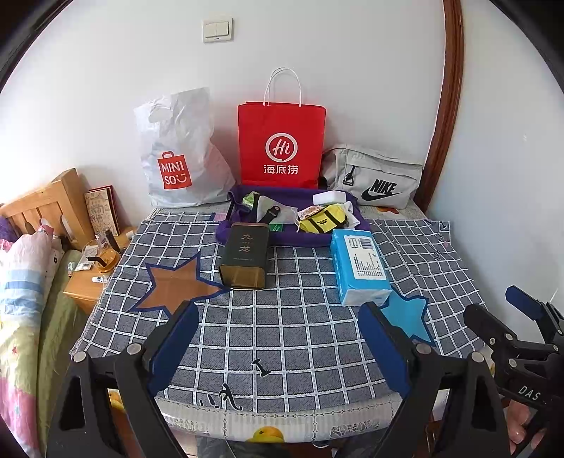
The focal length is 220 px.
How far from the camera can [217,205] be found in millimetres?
593

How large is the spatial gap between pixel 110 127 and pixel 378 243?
0.95m

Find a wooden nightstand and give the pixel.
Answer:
(84, 289)

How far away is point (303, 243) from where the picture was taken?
47.4 centimetres

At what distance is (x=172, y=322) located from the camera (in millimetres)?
86

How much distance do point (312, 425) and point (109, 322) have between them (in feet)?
1.26

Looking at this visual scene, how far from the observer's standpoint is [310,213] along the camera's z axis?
1.735 feet

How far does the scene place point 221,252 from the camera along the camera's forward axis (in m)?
0.45

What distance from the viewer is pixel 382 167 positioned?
22.64 inches

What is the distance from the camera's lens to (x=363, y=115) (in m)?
0.58

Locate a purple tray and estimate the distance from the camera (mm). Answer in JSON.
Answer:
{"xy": [284, 237], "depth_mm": 465}

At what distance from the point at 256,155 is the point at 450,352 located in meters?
0.66

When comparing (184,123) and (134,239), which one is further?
(134,239)

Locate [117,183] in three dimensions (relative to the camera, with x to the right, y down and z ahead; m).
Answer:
(-0.637, -0.246, 0.661)

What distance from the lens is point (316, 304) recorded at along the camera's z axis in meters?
0.37

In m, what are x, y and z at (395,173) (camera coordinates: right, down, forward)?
(0.367, -0.225, 0.583)

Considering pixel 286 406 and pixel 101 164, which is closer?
pixel 286 406

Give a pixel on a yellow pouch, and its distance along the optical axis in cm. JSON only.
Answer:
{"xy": [323, 222], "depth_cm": 51.2}

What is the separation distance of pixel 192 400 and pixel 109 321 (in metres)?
0.22

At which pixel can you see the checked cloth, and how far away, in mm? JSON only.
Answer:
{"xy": [282, 334], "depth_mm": 327}

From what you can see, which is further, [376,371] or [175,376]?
[376,371]

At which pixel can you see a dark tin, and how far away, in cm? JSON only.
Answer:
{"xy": [244, 255], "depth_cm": 37.0}
